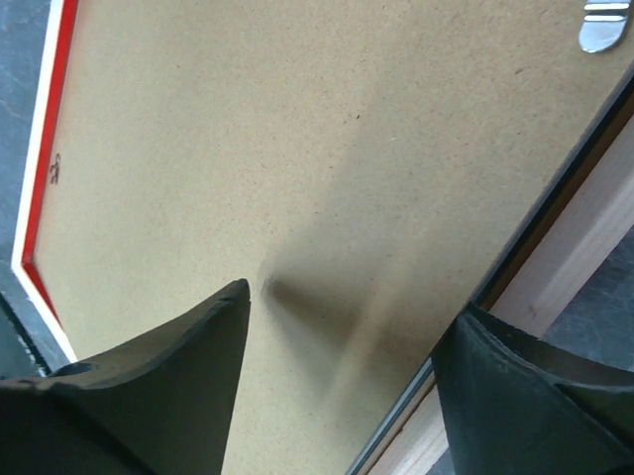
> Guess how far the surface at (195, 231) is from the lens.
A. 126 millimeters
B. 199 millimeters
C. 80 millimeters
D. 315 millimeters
B
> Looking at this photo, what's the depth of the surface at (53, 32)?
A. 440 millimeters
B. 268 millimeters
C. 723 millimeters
B
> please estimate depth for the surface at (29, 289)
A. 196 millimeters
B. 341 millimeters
B
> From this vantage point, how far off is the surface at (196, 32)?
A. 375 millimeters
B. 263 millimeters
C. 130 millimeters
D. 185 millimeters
D
